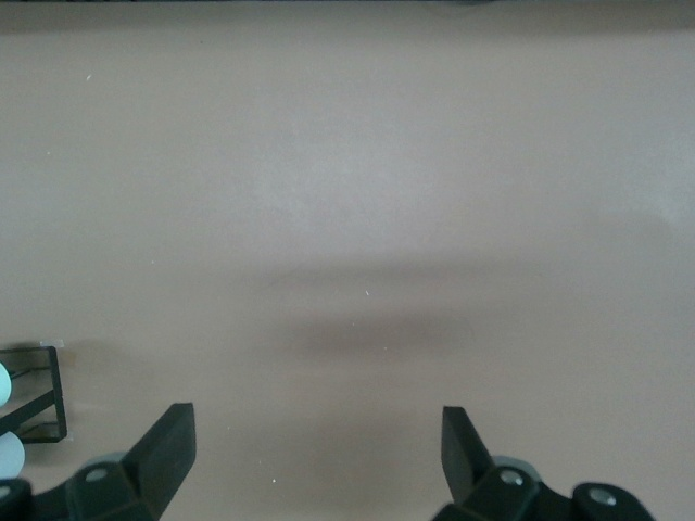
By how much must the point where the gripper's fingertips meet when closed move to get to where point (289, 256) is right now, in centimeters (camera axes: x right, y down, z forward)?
(-6.9, -6.7, 39.1)

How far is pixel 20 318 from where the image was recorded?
0.561 meters

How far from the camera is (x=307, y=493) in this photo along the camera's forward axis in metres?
0.591

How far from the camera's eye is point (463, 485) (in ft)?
0.391

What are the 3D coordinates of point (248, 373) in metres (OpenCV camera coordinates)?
(-0.139, 0.152, 0.572)

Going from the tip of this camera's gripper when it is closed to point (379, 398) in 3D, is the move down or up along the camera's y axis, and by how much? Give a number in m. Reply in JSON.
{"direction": "down", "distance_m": 0.128}

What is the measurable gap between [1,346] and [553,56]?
824 mm

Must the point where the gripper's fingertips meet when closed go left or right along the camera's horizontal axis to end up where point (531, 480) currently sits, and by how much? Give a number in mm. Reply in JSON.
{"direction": "right", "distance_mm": 57}

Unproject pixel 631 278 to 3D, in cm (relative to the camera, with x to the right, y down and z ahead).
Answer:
(38.0, 2.2, 56.4)

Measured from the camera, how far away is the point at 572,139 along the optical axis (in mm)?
543

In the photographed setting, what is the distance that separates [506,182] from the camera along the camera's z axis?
54.8cm

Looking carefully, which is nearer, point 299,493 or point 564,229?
point 564,229

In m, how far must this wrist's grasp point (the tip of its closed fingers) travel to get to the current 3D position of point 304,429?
0.454

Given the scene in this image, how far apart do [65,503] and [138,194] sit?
51.4 cm

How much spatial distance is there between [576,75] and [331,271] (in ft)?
1.328

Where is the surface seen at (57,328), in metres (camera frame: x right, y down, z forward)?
(-0.397, 0.090, 0.563)

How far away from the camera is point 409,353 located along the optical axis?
571 millimetres

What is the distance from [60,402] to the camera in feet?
1.868

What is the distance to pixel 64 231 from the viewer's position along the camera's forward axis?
0.549 meters

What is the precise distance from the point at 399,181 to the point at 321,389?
0.298m

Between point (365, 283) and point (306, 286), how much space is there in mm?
78

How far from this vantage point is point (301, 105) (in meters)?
0.535

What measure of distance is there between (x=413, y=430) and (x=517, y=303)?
226 mm

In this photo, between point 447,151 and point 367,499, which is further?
point 367,499

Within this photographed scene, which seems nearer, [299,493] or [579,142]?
[579,142]
